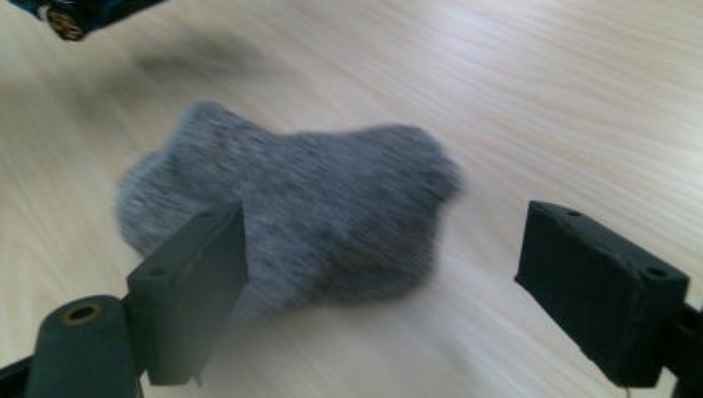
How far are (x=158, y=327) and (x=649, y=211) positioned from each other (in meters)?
0.21

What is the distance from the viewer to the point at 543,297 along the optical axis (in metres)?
0.08

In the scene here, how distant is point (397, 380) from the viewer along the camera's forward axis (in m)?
0.14

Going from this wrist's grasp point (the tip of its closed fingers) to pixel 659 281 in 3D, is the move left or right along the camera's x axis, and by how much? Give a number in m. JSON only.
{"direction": "right", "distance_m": 0.040}

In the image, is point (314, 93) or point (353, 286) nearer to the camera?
point (353, 286)

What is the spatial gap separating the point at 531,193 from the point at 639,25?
16.8cm

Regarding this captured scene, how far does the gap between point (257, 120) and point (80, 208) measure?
4.51 inches

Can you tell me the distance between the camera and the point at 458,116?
216mm

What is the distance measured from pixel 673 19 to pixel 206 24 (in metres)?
0.35

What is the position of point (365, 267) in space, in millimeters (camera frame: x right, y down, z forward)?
(7, 30, 159)

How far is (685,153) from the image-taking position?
0.19 metres

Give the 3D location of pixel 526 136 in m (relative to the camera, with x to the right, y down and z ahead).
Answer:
(0.100, -0.036, 0.204)

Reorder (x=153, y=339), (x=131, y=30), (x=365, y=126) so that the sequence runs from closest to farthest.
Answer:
(x=153, y=339) → (x=365, y=126) → (x=131, y=30)

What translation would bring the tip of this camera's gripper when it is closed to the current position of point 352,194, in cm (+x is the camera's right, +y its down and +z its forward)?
(-0.8, -1.0, 4.4)

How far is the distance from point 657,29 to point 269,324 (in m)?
0.31

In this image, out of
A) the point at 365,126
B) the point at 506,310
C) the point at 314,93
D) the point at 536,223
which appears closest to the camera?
the point at 536,223

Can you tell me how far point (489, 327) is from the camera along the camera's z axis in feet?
0.50

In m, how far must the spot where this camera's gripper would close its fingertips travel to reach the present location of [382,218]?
0.04

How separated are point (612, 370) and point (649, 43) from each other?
0.863ft

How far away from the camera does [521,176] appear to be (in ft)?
0.62

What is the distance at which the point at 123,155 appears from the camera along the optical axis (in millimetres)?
226

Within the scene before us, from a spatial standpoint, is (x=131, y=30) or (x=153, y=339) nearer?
(x=153, y=339)

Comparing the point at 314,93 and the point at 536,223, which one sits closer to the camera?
the point at 536,223

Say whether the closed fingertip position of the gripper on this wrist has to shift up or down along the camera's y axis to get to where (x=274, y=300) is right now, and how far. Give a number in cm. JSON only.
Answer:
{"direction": "down", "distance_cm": 3.4}

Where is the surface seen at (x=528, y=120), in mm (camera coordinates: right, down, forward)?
(105, -47, 210)

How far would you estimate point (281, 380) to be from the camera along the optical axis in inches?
5.86

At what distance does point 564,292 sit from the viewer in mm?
76
